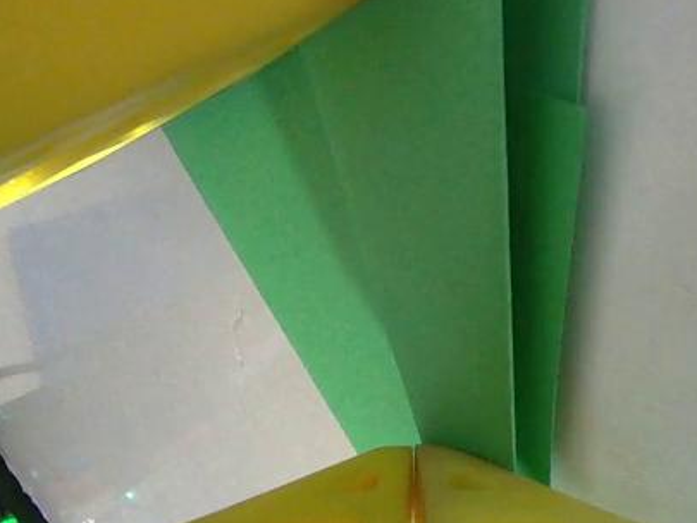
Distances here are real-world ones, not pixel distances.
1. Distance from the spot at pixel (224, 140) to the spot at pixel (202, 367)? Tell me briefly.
approx 2.5 in
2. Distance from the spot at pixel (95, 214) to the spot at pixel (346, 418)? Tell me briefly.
approx 3.6 in
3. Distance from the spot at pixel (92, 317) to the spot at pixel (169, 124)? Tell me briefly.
approx 3.9 in
